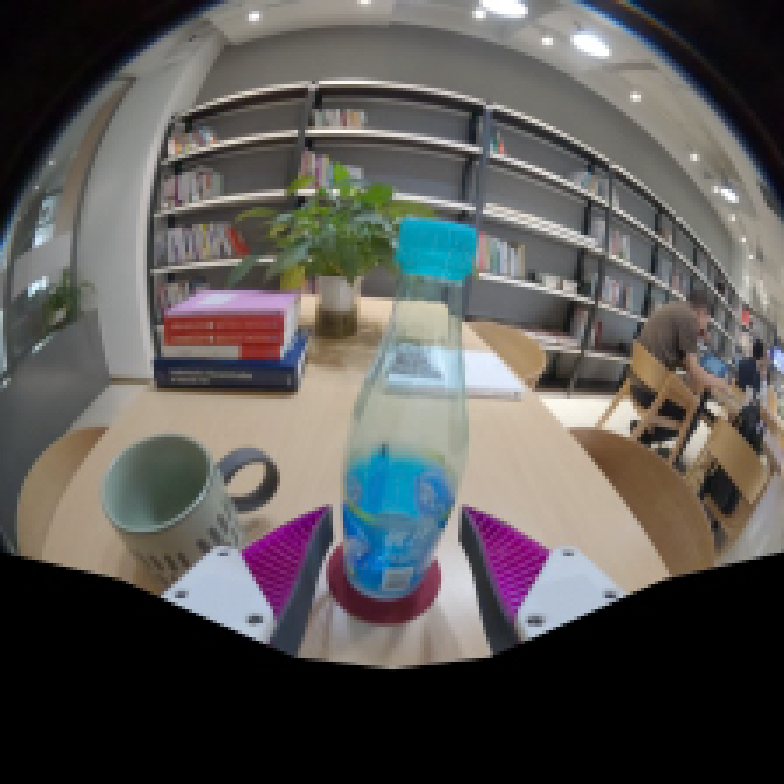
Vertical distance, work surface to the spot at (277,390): 0 mm
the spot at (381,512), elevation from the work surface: 106 mm
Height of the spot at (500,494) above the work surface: 0 mm
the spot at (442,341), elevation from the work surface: 185 mm
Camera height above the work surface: 220 mm
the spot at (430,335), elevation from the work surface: 187 mm
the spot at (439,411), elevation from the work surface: 157 mm
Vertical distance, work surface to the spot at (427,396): 163 mm
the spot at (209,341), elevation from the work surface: 75 mm
